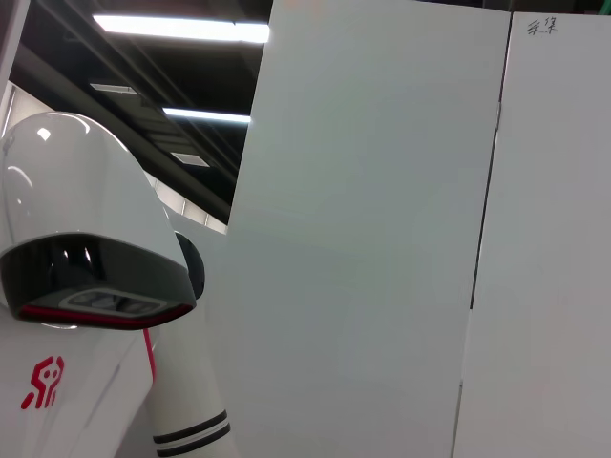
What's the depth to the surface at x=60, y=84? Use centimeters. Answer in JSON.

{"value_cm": 414.9}

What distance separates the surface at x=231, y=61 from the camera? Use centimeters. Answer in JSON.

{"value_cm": 396.5}

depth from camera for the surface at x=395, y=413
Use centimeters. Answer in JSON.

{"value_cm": 80.8}

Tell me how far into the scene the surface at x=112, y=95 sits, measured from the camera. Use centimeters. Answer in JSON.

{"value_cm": 444.7}

